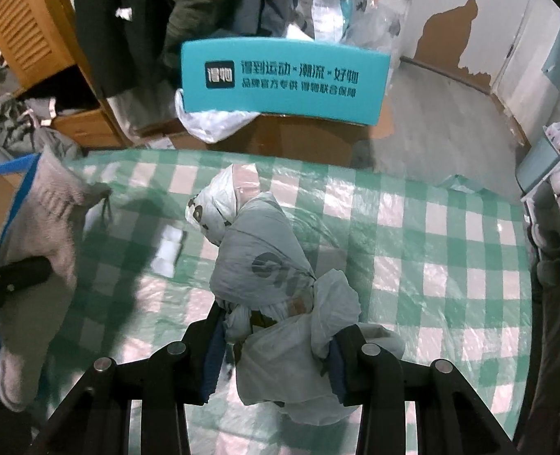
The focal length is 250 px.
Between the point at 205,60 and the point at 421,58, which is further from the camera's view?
the point at 421,58

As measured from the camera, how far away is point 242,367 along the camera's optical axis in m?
0.093

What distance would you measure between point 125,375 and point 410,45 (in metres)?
1.628

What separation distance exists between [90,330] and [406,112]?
1.161 meters

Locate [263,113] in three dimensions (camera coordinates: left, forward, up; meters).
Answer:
(0.028, 0.404, 0.197)

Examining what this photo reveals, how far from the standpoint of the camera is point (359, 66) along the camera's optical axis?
12.74 inches

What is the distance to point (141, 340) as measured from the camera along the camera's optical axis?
0.693 feet

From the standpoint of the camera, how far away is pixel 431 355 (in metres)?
0.201

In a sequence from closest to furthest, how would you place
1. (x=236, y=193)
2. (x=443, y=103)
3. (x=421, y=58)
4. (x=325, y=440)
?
(x=236, y=193)
(x=325, y=440)
(x=443, y=103)
(x=421, y=58)

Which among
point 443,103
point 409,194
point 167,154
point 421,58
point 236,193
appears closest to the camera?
point 236,193

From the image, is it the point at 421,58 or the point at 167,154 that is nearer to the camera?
the point at 167,154

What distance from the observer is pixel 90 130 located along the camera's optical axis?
69.0cm

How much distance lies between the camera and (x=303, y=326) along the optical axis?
0.308ft

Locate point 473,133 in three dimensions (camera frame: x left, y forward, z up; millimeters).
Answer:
(-894, 856, 448)

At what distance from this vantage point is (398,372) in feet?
0.197

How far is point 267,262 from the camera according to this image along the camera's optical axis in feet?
0.321

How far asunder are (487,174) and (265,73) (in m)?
0.954

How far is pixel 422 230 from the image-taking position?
24.9cm

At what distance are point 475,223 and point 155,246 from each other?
377mm

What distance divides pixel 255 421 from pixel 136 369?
179mm

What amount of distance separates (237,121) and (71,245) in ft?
1.132

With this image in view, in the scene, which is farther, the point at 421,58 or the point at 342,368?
the point at 421,58

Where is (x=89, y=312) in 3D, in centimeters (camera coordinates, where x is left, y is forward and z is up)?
(21.3, 21.1, -9.3)
